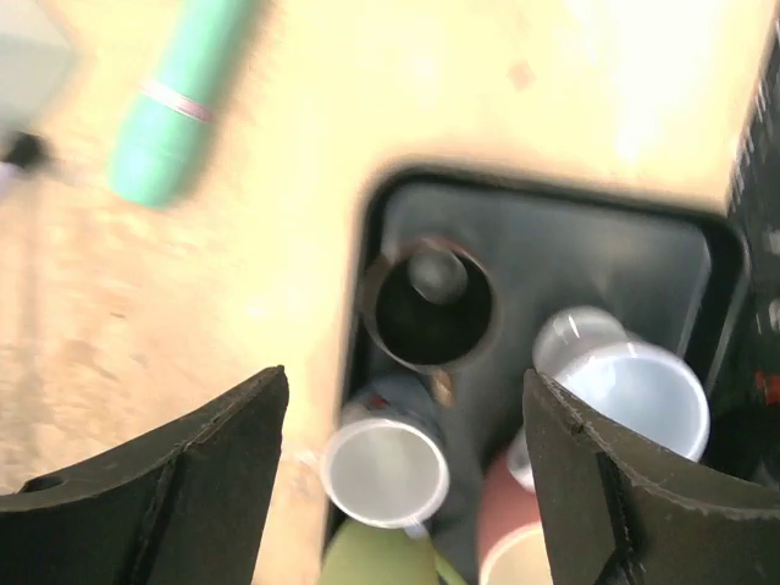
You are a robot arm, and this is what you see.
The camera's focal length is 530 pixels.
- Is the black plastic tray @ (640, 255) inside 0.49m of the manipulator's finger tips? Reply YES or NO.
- YES
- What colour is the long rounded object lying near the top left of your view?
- It is turquoise green with a pale band around it.
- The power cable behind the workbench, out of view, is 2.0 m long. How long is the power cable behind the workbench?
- The power cable behind the workbench is 2.0 m long.
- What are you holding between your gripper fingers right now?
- Nothing is held between the gripper fingers; they are open.
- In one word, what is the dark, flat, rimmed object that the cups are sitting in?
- Tray
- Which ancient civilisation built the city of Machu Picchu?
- The Inca
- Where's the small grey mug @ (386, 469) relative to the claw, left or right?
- Left
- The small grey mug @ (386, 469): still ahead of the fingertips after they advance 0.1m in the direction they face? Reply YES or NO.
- NO
